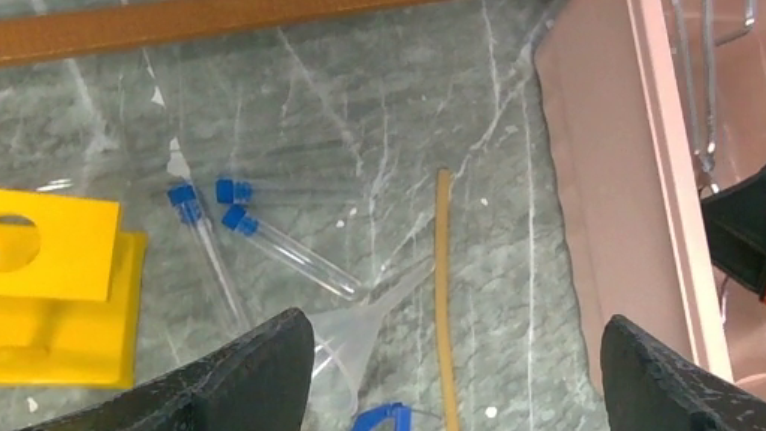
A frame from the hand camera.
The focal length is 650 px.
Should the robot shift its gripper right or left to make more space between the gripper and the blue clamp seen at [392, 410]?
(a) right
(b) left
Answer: a
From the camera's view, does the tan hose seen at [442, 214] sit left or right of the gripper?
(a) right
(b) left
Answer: b
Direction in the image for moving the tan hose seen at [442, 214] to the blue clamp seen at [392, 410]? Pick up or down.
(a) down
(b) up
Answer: a
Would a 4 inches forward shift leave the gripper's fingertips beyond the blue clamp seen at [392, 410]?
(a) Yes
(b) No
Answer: a
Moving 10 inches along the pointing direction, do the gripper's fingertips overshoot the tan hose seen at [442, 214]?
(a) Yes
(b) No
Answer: a
